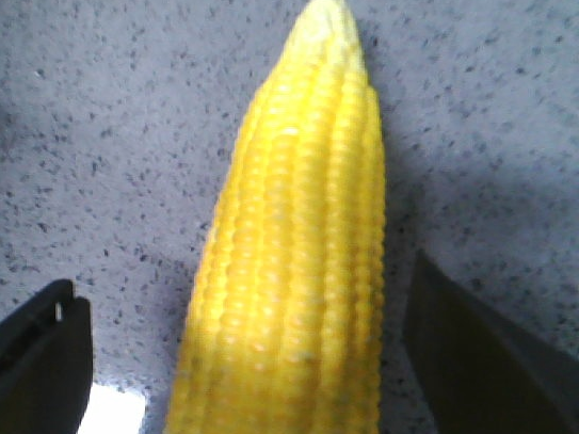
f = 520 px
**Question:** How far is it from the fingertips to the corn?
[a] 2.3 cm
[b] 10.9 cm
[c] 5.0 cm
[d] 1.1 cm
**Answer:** [d]

